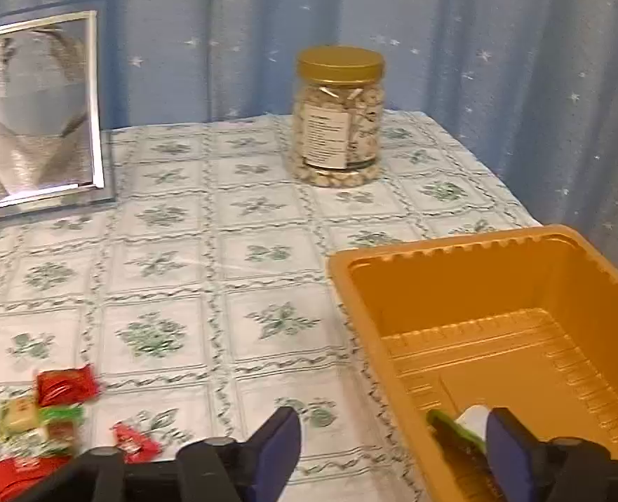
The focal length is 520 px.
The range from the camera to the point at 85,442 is 297 mm.
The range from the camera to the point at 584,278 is 368 mm.
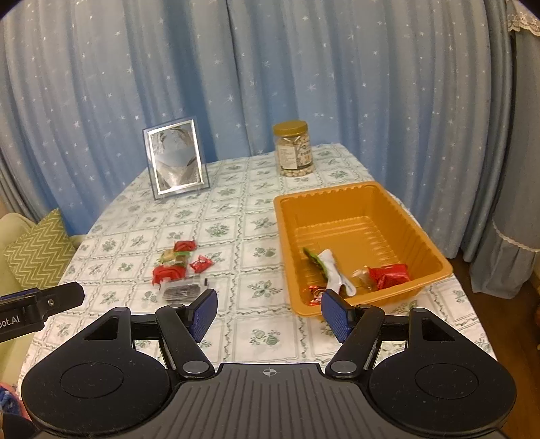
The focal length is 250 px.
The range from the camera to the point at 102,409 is 35 mm.
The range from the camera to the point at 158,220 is 599 mm.
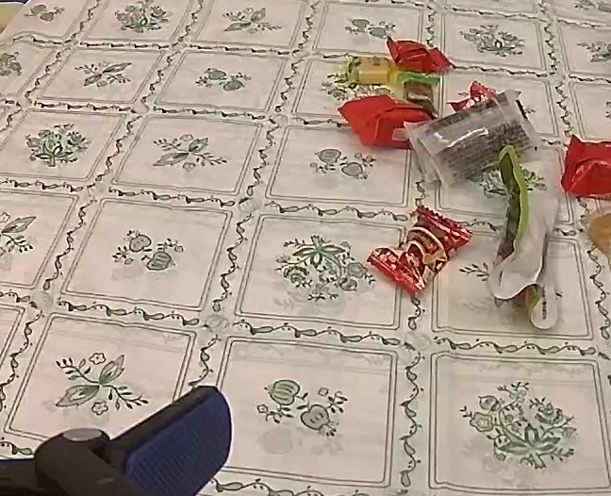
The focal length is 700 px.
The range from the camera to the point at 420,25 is 556 mm.
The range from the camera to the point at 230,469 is 300 mm.
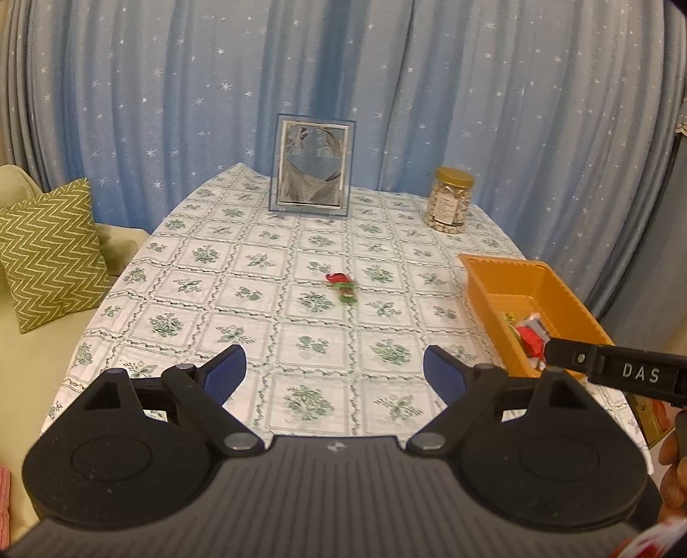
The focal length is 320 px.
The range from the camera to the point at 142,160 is 865 mm.
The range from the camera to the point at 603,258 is 1041 mm.
